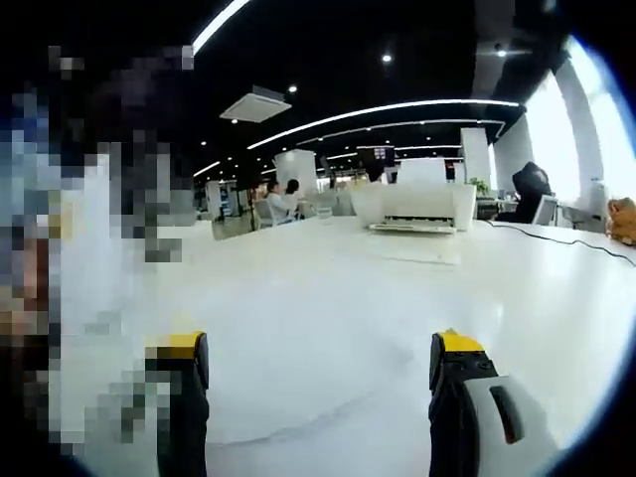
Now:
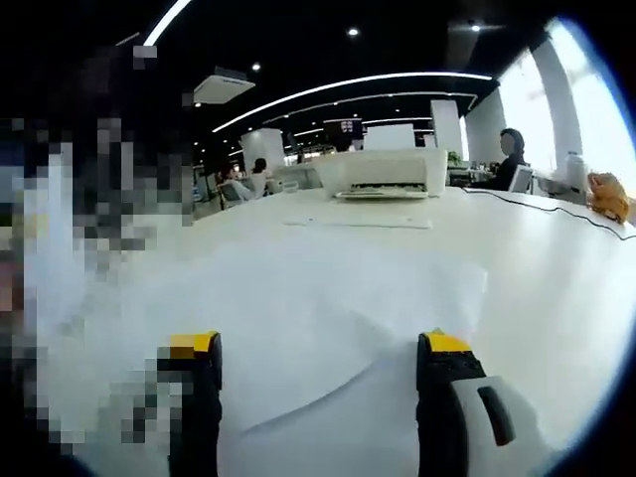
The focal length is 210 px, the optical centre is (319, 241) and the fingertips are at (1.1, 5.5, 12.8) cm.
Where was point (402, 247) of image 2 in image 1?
[428, 283]
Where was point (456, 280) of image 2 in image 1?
[477, 314]
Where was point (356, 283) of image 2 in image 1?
[382, 314]
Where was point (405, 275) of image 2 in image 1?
[428, 309]
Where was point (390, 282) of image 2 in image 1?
[413, 315]
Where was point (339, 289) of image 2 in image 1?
[366, 318]
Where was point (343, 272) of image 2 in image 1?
[371, 303]
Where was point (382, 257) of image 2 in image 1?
[408, 292]
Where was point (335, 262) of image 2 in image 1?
[364, 294]
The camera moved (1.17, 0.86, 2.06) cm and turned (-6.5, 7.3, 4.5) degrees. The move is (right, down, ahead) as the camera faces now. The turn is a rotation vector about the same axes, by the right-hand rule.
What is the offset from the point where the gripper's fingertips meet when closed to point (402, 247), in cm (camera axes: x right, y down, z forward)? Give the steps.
In image 1: (428, 283)
Lens distortion: too large to triangulate
Depth ≈ 25.4 cm
Right of the camera ≈ 10.8 cm
Down from the camera ≈ 0.8 cm
From the fingertips = (right, down, depth) - fingertips = (10.8, 0.8, 25.4) - (1.1, 5.5, 12.8) = (9.7, -4.7, 12.6) cm
Between the fingers? no
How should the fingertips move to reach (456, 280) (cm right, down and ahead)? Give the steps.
In image 1: (477, 314)
Lens distortion: too large to triangulate
Depth ≈ 16.6 cm
Right of the camera ≈ 13.1 cm
Down from the camera ≈ 3.7 cm
From the fingertips = (right, down, depth) - fingertips = (13.1, 3.7, 16.6) - (1.1, 5.5, 12.8) = (12.0, -1.8, 3.8) cm
Between the fingers? no
